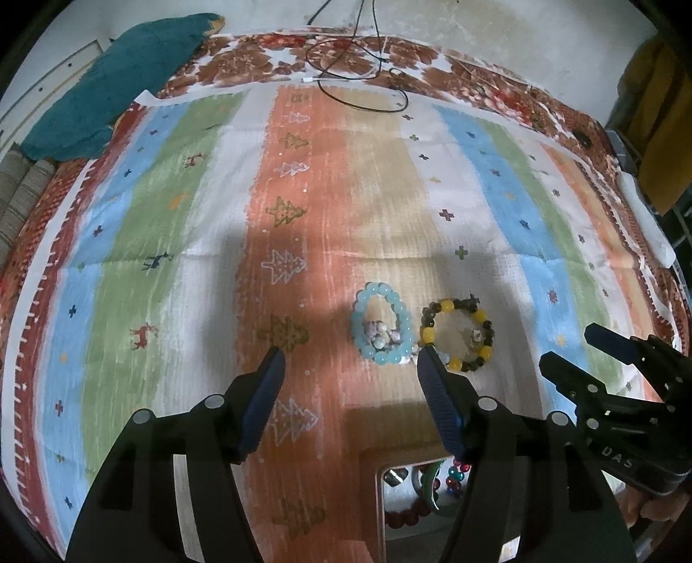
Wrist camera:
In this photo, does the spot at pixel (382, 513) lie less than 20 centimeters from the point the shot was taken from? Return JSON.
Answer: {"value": true}
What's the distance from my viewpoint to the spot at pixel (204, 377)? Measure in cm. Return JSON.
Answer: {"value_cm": 18.2}
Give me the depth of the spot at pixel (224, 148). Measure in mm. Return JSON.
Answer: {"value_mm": 303}
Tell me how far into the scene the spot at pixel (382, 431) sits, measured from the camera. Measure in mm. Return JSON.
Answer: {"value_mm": 190}
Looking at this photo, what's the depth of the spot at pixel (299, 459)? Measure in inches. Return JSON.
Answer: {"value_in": 6.5}
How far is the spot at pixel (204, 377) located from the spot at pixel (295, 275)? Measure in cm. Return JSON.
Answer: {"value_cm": 12.1}
